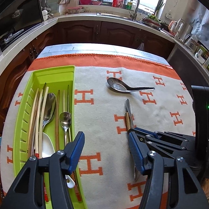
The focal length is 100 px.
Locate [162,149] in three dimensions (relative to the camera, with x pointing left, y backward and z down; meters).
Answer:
(-0.073, -0.098, 0.055)

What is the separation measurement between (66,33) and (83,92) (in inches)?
28.86

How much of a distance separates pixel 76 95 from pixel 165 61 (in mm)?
527

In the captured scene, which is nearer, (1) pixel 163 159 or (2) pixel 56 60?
(1) pixel 163 159

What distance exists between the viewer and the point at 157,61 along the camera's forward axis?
0.419 m

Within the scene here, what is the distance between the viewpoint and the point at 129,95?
0.252 m

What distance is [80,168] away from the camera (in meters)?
0.146

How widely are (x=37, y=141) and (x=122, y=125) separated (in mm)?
173

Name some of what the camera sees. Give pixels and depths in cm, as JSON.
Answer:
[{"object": "white spoon", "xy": [47, 146], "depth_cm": 14.8}, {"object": "green tray", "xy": [54, 72], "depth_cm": 21.8}]

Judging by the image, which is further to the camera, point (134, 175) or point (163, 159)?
point (134, 175)

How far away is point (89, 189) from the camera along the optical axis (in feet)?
0.412

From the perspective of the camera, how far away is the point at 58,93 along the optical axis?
21.7cm

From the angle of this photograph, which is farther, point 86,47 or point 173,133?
point 86,47

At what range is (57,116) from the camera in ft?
0.607

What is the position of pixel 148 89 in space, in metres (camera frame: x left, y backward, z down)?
(-0.109, -0.230, -0.039)

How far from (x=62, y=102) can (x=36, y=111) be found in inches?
2.51

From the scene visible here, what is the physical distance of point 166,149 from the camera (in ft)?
0.311

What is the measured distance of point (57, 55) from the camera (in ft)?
1.021
